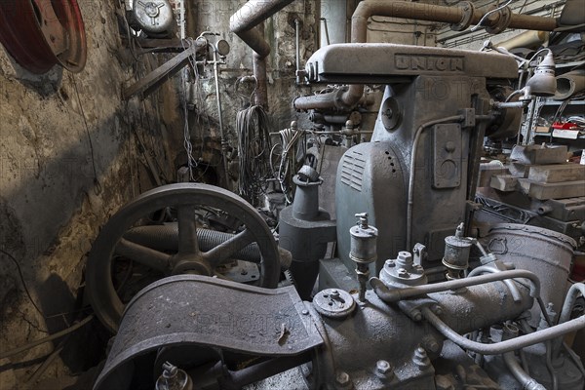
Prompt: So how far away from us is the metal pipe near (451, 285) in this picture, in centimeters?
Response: It's roughly 92.2 centimeters from the lens.

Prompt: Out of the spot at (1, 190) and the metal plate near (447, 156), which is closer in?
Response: The spot at (1, 190) is the nearer one.

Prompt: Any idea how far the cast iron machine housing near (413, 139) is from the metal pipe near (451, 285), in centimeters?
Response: Best guess: 76.4 centimeters.

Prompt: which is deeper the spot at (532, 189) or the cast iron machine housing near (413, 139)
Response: The spot at (532, 189) sits farther back.

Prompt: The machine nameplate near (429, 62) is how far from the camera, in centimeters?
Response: Looks like 150.2 centimeters.

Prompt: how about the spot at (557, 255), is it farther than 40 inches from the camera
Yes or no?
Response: yes

